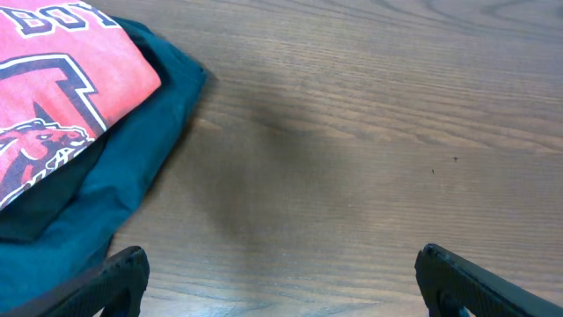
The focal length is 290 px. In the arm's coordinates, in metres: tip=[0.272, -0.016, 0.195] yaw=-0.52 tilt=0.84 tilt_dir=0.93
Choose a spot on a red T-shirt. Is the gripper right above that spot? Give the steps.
Red T-shirt: pixel (79, 76)
Spot straight below the gripper: (254, 268)
Gap right in the image ≈ -0.129 m
Gap up in the image ≈ 0.119 m
Image right, in the arm's axes = (cos(yaw), sin(yaw)) = (cos(-0.52), sin(-0.52)) = (0.868, -0.497)
Image up, in the arm's axes = (-sin(yaw), cos(yaw)) = (0.497, 0.868)
Move = gap right × image right + gap up × image up = -0.129 × (0.868, -0.497) + 0.119 × (0.497, 0.868) = (-0.053, 0.167) m
Goal = tip + move = (0.272, -0.016) + (-0.053, 0.167) = (0.219, 0.151) m
Length of the move = √((-0.053)² + 0.167²) = 0.175 m
Lined up (within 0.02 m)? 0.175 ≥ 0.02, so no
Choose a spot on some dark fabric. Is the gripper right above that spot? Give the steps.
Dark fabric: pixel (30, 212)
Spot straight below the gripper: (254, 268)
Gap right in the image ≈ -0.170 m
Gap up in the image ≈ 0.036 m
Image right, in the arm's axes = (cos(yaw), sin(yaw)) = (cos(-0.52), sin(-0.52)) = (0.868, -0.497)
Image up, in the arm's axes = (-sin(yaw), cos(yaw)) = (0.497, 0.868)
Move = gap right × image right + gap up × image up = -0.170 × (0.868, -0.497) + 0.036 × (0.497, 0.868) = (-0.130, 0.116) m
Goal = tip + move = (0.272, -0.016) + (-0.130, 0.116) = (0.142, 0.100) m
Length of the move = √((-0.130)² + 0.116²) = 0.174 m
Lined up (within 0.02 m)? 0.174 ≥ 0.02, so no
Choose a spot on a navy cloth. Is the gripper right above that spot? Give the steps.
Navy cloth: pixel (40, 263)
Spot straight below the gripper: (254, 268)
Gap right in the image ≈ -0.160 m
Gap up in the image ≈ 0.001 m
Image right, in the arm's axes = (cos(yaw), sin(yaw)) = (cos(-0.52), sin(-0.52)) = (0.868, -0.497)
Image up, in the arm's axes = (-sin(yaw), cos(yaw)) = (0.497, 0.868)
Move = gap right × image right + gap up × image up = -0.160 × (0.868, -0.497) + 0.001 × (0.497, 0.868) = (-0.138, 0.080) m
Goal = tip + move = (0.272, -0.016) + (-0.138, 0.080) = (0.134, 0.064) m
Length of the move = √((-0.138)² + 0.080²) = 0.160 m
Lined up (within 0.02 m)? 0.160 ≥ 0.02, so no
